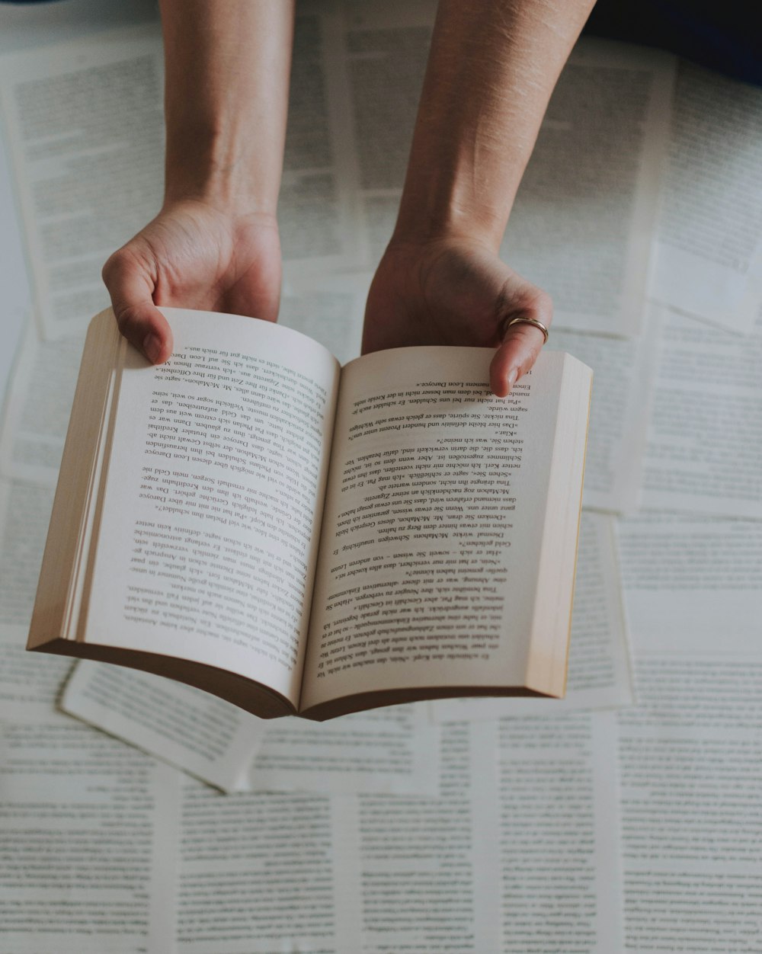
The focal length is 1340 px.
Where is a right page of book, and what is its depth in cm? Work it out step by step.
Location: (443, 522)
Edge pixels: (392, 688), (492, 353)
Apparent span = sqrt((492 - 392)**2 + (688 - 353)**2) = 350 px
Actual span ~ 16.4 cm
Depth = focal length * actual span / apparent span = 1340 * 16.4 / 350 = 62.8 cm
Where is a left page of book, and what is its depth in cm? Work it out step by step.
Location: (216, 498)
Edge pixels: (196, 661), (239, 318)
Apparent span = sqrt((239 - 196)**2 + (661 - 318)**2) = 346 px
Actual span ~ 16.2 cm
Depth = focal length * actual span / apparent span = 1340 * 16.2 / 346 = 62.7 cm
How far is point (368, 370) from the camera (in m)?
0.670
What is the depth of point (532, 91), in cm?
74.7
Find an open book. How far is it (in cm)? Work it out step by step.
Location: (314, 518)
Edge pixels: (54, 507), (577, 533)
Apparent span = sqrt((577 - 54)**2 + (533 - 507)**2) = 524 px
Actual span ~ 24.5 cm
Depth = focal length * actual span / apparent span = 1340 * 24.5 / 524 = 62.7 cm
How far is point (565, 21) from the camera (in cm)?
74.4
